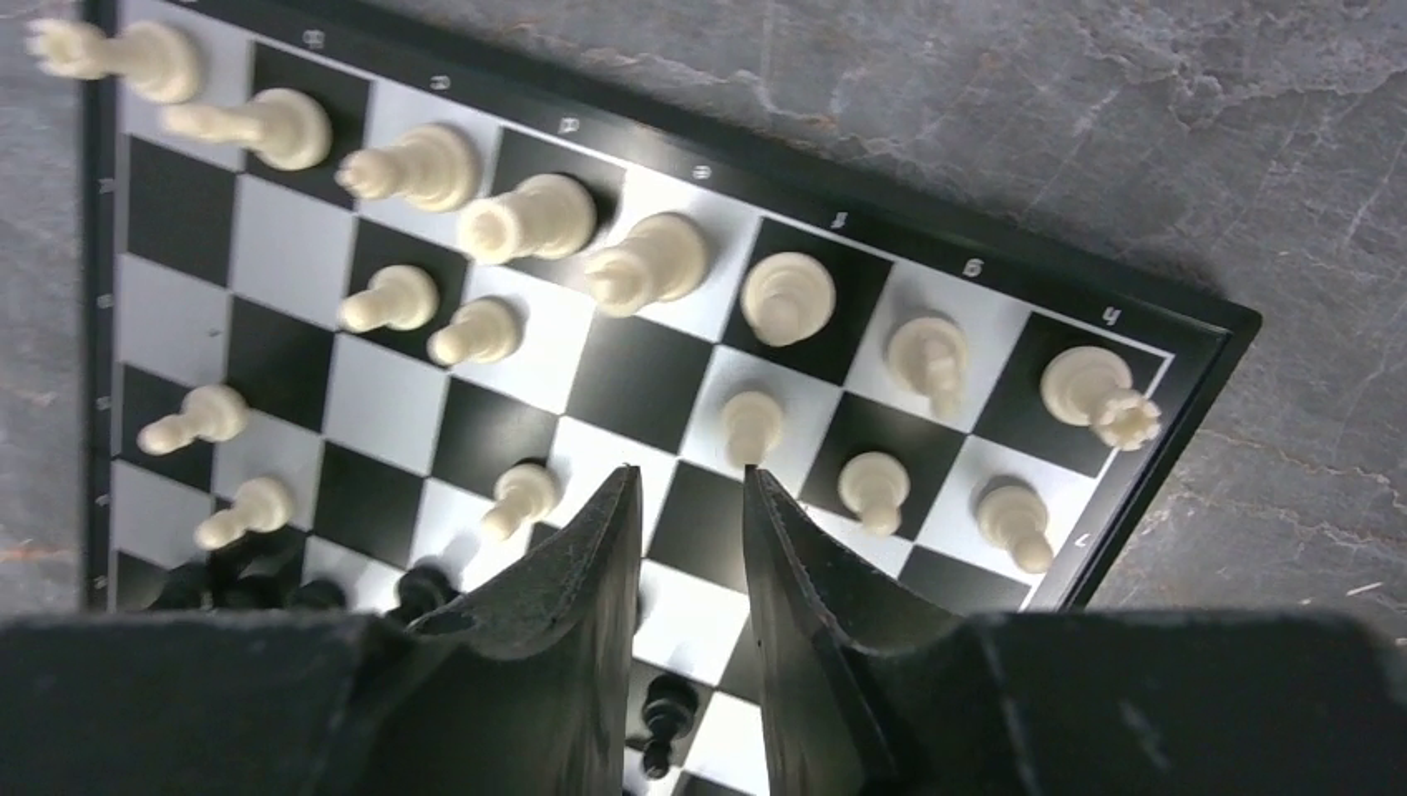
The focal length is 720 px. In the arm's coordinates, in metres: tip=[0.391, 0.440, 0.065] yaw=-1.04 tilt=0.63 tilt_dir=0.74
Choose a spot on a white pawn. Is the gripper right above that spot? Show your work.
White pawn: at (752, 425)
Going straight down, the gripper lands at: (710, 437)
Gap right in the image ≈ 0.011 m
Gap up in the image ≈ 0.004 m
Image right, in the arm's axes = (cos(yaw), sin(yaw)) = (cos(-1.04), sin(-1.04)) = (0.506, -0.862)
Image up, in the arm's axes = (-sin(yaw), cos(yaw)) = (0.862, 0.506)
Move = gap right × image right + gap up × image up = 0.011 × (0.506, -0.862) + 0.004 × (0.862, 0.506) = (0.009, -0.007) m
Goal = tip + move = (0.391, 0.440) + (0.009, -0.007) = (0.400, 0.433) m
Distance to move = √(0.009² + (-0.007)²) = 0.011 m
Lined up (within 0.02 m)? 0.011 < 0.02, so yes
